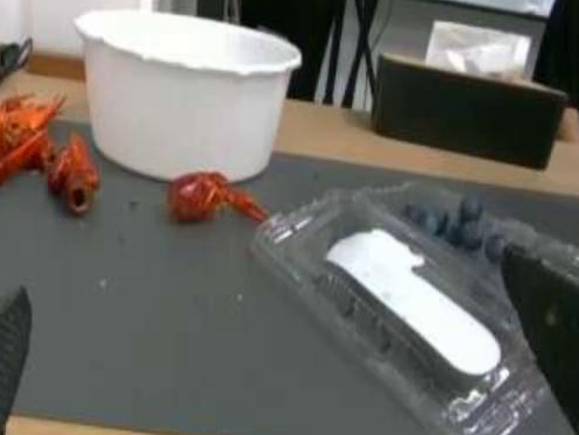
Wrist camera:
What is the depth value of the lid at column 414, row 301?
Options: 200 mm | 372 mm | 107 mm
372 mm
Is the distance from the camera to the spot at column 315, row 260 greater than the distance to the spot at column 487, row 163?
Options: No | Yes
No
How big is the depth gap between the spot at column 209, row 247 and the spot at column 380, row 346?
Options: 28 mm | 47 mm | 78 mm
78 mm
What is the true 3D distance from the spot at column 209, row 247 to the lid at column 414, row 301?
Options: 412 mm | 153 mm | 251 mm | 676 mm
153 mm
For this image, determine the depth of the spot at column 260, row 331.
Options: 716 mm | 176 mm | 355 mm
355 mm
